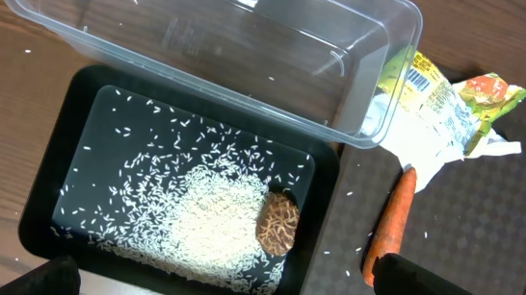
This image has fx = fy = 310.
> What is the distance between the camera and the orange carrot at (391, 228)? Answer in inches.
around 13 inches
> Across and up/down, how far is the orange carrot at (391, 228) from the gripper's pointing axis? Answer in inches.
right 7 inches; down 5 inches
